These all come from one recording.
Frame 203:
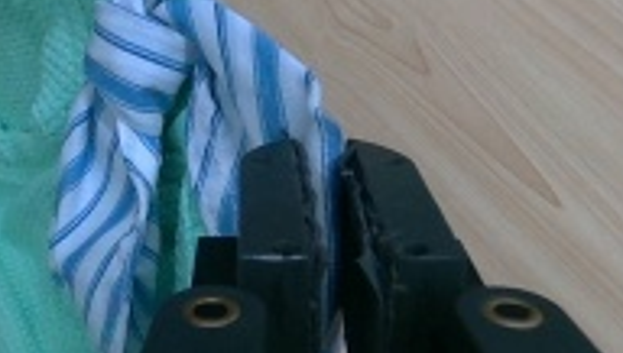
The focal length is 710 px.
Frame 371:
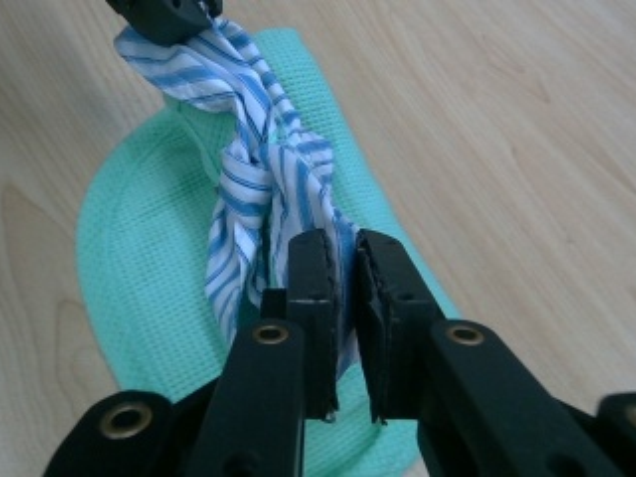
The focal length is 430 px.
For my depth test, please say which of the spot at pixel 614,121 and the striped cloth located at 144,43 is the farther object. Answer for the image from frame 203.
the spot at pixel 614,121
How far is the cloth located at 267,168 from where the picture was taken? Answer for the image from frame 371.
roughly 10.7 centimetres
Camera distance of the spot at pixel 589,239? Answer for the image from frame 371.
roughly 22.2 centimetres
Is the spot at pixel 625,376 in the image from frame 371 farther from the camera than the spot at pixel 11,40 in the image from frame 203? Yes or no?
yes
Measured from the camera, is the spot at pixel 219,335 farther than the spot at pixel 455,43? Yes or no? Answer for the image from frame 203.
no
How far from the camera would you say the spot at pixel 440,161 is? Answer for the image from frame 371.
roughly 22.5 centimetres
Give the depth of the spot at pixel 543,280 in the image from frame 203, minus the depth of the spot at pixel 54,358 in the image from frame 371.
10.8 centimetres
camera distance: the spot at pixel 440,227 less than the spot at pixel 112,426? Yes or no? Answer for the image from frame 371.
no
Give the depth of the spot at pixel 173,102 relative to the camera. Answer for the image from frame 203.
roughly 10.8 centimetres
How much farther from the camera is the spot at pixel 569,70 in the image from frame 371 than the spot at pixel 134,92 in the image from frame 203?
18.0 centimetres
